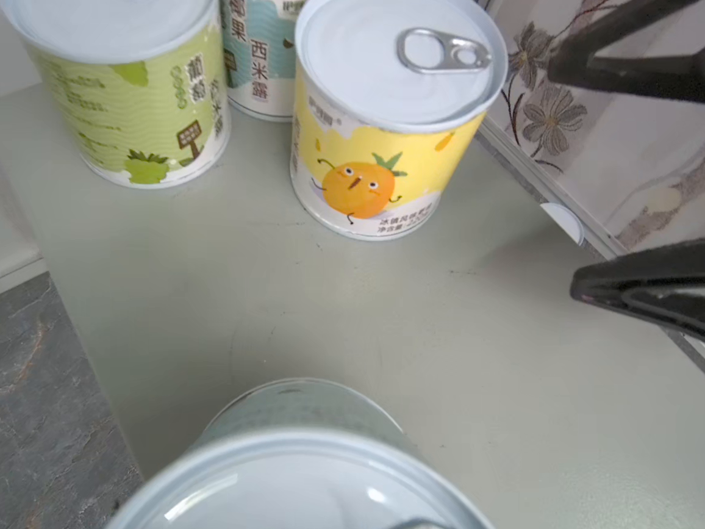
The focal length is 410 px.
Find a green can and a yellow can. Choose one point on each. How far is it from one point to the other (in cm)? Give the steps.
Green can: at (112, 13), depth ≈ 14.3 cm
Yellow can: at (401, 48), depth ≈ 14.5 cm
Offset in the image plane ≈ 10.2 cm
Depth offset = 14.5 - 14.3 = 0.2 cm
Straight-line distance = √(offset in the image plane² + depth offset²) = √(10.2² + 0.2²) = 10.2 cm
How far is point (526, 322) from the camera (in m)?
0.175
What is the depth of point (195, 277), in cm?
17.2
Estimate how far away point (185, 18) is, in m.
0.145
